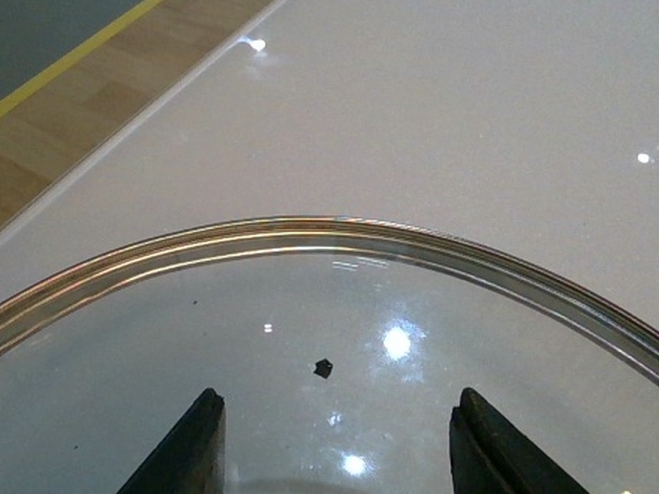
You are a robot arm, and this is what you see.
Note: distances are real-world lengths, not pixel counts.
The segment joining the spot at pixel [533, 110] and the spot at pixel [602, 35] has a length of 9.6cm.
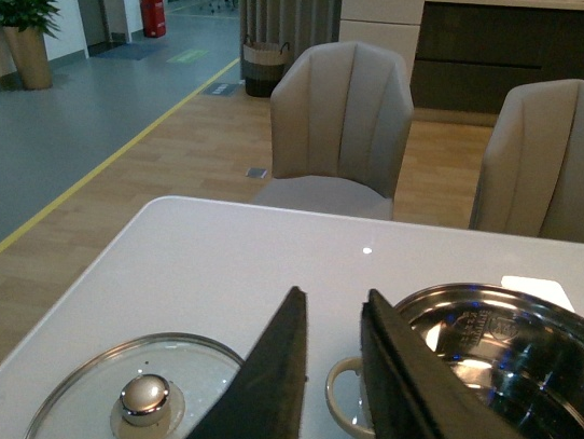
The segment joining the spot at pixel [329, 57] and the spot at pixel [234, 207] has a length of 83.9cm.
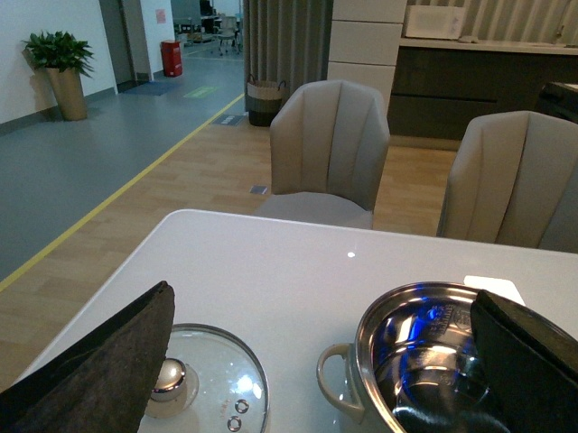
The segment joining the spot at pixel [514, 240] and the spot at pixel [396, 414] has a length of 104.9cm.
